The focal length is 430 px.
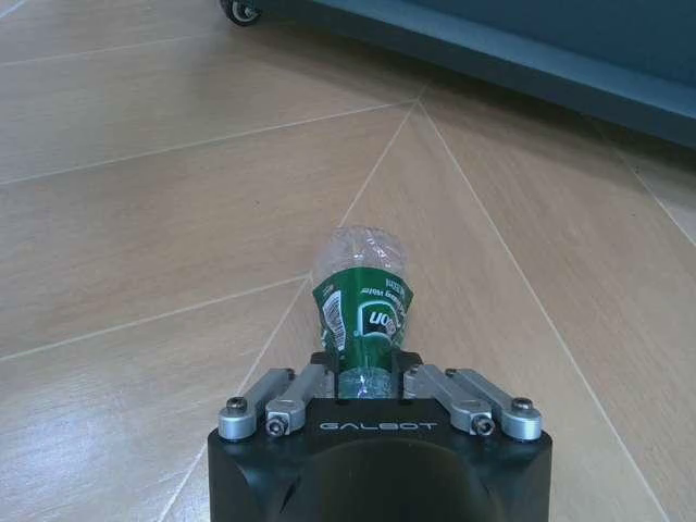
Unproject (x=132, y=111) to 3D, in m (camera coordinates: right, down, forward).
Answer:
(-0.173, -0.126, 0.349)

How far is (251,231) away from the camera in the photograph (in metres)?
0.299

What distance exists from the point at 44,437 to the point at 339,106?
0.308 metres

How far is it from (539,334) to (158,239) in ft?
0.855

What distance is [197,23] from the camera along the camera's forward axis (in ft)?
1.335

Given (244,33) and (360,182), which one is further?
(244,33)

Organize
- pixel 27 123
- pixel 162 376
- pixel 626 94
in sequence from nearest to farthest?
pixel 162 376 < pixel 626 94 < pixel 27 123

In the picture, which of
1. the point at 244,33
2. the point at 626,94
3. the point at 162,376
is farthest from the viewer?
the point at 244,33

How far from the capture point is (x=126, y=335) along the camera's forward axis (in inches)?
10.23

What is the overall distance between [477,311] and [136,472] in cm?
21.9

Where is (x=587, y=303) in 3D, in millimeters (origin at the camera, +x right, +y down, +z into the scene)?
(164, 26, 282)

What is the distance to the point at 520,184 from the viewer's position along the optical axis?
328 millimetres

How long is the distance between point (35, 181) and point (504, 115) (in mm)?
374

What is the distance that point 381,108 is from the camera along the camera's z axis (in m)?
0.361

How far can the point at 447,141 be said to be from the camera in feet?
1.133

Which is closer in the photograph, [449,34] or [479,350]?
[479,350]

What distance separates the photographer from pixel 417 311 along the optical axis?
275 millimetres

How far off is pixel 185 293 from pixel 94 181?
0.400 ft

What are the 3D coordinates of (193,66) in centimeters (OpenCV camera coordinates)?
(-13.3, -17.6, 37.7)

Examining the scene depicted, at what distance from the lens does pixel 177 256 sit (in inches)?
11.29

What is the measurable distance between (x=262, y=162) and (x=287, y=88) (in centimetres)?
8.5

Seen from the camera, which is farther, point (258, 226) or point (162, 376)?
point (258, 226)

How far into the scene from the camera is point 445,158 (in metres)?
0.337
